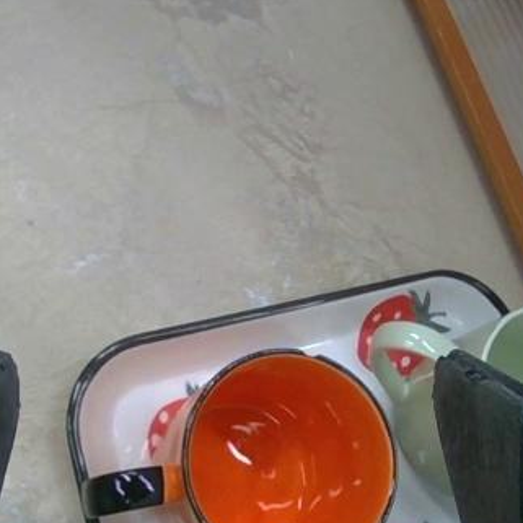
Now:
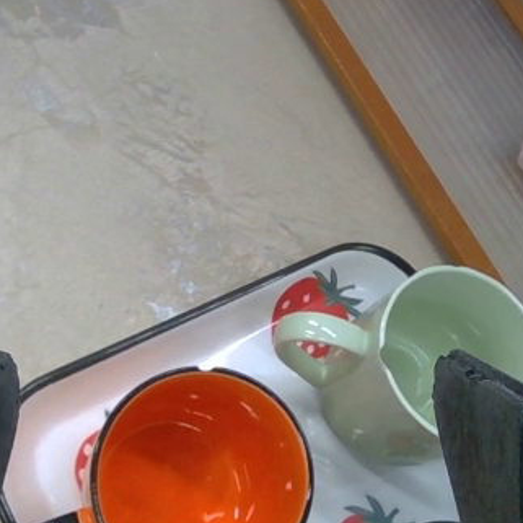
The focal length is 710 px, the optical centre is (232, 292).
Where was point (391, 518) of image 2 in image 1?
out of view
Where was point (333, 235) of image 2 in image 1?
[431, 260]
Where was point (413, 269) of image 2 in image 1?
[507, 308]
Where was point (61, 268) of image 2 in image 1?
[167, 237]
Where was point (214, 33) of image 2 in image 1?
[348, 44]
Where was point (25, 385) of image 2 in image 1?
[117, 340]
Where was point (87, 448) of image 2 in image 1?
[163, 416]
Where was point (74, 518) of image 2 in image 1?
[158, 472]
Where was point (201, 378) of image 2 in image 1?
[294, 366]
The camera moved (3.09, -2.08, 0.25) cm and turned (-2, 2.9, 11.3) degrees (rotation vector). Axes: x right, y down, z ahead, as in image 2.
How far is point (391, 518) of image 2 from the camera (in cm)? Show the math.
Match in image 1: out of view, so can't triangulate
Depth ≈ 38.0 cm
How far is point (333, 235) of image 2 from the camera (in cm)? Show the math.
Match in image 1: (431, 260)
Lens distortion: small
Corrected for the turn = (431, 260) rotated by (2, -2.9, -11.3) degrees = (381, 201)
Disparity in x = 381 - 333 = 48 px
Pixels from centre = 381 - 232 = 149 px
Depth = (focal length * move right - pixels from centre * move ahead) / disparity = (710 * 3.09 - 149 * 0.25) / 48 = (2193.9 - 37.25) / 48 = 2156.65 / 48 = 44.9 cm
